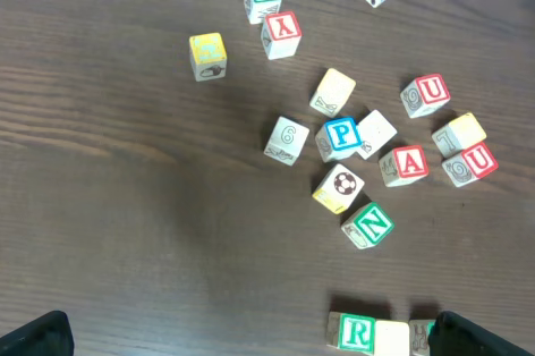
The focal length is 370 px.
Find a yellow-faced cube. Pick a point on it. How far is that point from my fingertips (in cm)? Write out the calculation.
Where the fingertips would meet: pixel (243, 334), depth ≈ 9.5 cm
Yellow-faced cube: pixel (207, 54), depth ≈ 34.0 cm
Ahead = object depth - fingertip depth = 34.0 - 9.5 = 24.5 cm
Right of the fingertips ≈ -3.6 cm
Down from the fingertips ≈ -17.2 cm
Straight-line distance = √(ahead² + right² + down²) = √(24.5² + (-3.6)² + (-17.2)²) = 30.2 cm
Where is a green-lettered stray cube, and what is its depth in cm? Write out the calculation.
Location: (351, 329)
Opposite edges: (326, 329), (373, 336)
Apparent size = √((373 - 326)² + (336 - 329)²) = 48 px
Actual size ≈ 3.9 cm
Depth = focal length · actual size / apparent size = 370 · 3.9 / 48 = 30.1 cm
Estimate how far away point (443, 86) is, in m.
0.364
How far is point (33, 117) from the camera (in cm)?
33.7
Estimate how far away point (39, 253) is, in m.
0.312
